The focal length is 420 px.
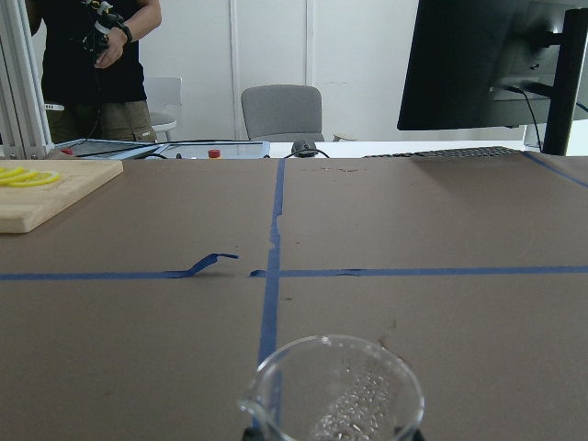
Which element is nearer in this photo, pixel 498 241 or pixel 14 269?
pixel 14 269

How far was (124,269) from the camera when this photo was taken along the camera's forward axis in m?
0.34

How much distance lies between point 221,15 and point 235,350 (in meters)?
2.46

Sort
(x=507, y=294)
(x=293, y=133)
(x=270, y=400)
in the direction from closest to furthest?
1. (x=270, y=400)
2. (x=507, y=294)
3. (x=293, y=133)

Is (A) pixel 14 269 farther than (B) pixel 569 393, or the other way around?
(A) pixel 14 269

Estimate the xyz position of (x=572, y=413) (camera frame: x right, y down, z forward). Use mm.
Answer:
(132, 93, 200)

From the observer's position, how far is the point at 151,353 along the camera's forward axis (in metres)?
0.24

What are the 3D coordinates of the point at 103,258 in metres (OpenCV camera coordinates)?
(-0.162, 0.033, 0.358)

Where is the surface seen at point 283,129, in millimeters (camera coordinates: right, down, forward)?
(-61, -468, 2206)

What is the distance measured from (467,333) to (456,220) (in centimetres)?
20.0

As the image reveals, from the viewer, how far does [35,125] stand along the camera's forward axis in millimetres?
645

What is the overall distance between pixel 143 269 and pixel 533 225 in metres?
0.37

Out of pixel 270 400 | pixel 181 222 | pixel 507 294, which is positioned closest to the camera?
pixel 270 400

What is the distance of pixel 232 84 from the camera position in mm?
2488

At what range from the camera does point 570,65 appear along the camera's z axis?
0.72 m

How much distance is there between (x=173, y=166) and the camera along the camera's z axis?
0.65 meters

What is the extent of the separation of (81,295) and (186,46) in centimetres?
238.7

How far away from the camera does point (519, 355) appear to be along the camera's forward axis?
9.46 inches

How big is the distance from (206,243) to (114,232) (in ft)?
0.31

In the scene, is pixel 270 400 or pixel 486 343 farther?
pixel 486 343

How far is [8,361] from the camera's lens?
0.24 meters

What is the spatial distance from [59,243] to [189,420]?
26.3 centimetres

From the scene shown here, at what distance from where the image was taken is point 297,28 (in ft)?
7.84
